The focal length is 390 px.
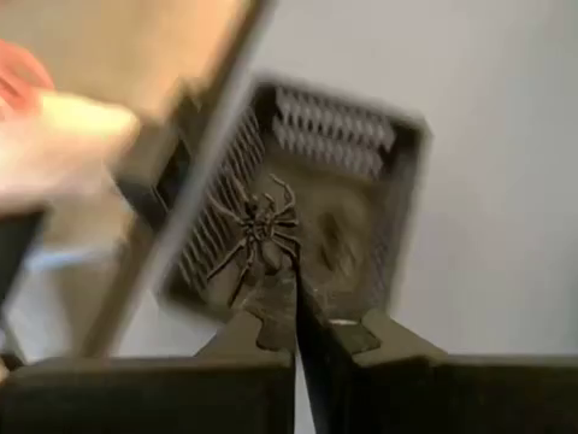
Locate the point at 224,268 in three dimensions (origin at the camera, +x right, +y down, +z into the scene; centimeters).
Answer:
(-4.1, 3.2, 24.2)

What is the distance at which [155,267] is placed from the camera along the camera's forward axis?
0.793 feet

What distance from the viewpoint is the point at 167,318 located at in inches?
9.09

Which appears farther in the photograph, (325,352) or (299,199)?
(299,199)

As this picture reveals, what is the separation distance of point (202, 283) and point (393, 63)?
9.42 inches

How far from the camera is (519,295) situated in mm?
256

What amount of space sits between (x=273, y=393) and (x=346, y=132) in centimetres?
23.1

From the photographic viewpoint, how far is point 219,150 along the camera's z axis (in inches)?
8.61

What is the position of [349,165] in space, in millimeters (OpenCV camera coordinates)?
(41, -35, 272)

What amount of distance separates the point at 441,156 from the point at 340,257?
11.4cm

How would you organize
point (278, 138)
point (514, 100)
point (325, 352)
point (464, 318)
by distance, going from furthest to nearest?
point (514, 100), point (278, 138), point (464, 318), point (325, 352)

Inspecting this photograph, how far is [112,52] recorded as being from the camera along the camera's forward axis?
1.069m

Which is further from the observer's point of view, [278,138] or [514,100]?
[514,100]

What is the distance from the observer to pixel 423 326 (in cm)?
24.3

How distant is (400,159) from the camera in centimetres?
24.4

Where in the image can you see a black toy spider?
(258, 232)

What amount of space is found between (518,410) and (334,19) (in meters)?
0.365

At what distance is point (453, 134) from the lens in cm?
30.4
